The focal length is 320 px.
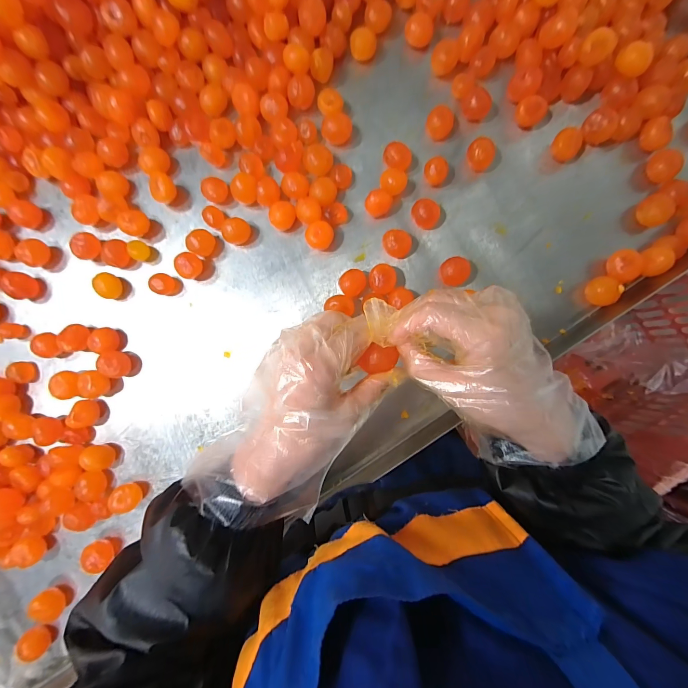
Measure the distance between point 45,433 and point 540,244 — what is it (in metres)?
0.601

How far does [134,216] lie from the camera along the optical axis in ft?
1.228

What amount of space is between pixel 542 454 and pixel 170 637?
0.263m

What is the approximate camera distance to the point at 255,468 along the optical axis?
0.216m

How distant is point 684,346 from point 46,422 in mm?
971

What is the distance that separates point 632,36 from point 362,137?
1.003 feet

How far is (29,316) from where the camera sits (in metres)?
0.390

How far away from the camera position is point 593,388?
68.2cm

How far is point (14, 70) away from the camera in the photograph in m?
0.345

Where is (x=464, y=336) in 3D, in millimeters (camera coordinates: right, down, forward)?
(69, -5, 185)

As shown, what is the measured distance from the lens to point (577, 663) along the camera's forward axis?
15.3 cm

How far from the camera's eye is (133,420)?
1.263ft

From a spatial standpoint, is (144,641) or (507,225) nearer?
(144,641)

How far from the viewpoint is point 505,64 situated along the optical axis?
0.379 m

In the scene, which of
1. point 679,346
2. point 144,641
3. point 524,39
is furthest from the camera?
point 679,346

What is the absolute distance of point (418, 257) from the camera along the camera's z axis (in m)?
0.376

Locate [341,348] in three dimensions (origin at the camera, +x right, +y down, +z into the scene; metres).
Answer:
(-0.001, 0.003, 0.211)

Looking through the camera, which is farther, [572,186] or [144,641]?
[572,186]

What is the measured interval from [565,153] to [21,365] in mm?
676

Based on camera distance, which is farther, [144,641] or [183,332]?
[183,332]

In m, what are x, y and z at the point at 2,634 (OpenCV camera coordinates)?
(-0.398, 0.338, 0.376)

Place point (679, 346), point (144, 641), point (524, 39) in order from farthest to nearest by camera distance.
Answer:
point (679, 346) → point (524, 39) → point (144, 641)

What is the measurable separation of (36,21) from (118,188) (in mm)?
166
